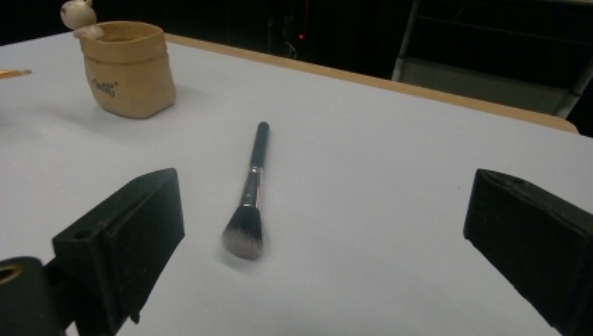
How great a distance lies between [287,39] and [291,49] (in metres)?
0.068

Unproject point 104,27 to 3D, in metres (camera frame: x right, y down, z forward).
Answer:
(-0.192, -0.141, 0.303)

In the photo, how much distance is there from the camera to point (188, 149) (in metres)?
0.271

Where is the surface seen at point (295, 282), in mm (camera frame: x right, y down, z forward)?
(0, 64, 171)

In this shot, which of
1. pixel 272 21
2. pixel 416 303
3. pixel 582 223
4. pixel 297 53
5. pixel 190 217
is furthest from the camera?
pixel 297 53

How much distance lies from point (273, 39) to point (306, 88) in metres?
1.596

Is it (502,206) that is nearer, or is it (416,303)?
(502,206)

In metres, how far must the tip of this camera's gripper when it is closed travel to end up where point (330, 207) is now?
0.111

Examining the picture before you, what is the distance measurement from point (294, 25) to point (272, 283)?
2.039m

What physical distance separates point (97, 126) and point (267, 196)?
7.66 inches

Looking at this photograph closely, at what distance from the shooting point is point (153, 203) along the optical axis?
0.069 meters

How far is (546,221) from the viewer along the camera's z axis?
65 mm

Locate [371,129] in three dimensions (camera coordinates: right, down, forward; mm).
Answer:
(78, -40, 315)

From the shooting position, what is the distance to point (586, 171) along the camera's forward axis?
0.903 ft

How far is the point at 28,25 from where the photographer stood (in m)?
1.046

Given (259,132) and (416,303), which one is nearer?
(416,303)

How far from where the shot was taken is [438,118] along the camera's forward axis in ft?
1.122

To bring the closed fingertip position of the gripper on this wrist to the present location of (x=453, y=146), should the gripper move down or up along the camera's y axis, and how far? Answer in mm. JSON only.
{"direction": "up", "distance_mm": 28}

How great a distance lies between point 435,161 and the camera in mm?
273

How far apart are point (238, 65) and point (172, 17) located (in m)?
1.163

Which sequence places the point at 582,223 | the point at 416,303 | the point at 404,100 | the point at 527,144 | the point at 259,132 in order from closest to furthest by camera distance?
1. the point at 582,223
2. the point at 416,303
3. the point at 259,132
4. the point at 527,144
5. the point at 404,100

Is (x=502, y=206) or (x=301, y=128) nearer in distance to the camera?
(x=502, y=206)

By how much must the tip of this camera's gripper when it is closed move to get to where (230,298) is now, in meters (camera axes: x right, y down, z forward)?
(-0.044, 0.063, 0.049)

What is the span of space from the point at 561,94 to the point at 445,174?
5.006 ft

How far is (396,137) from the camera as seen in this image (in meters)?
0.304

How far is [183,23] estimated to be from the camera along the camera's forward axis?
1.396 metres

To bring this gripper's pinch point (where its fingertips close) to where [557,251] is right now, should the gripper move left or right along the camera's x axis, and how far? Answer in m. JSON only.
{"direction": "right", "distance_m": 0.046}
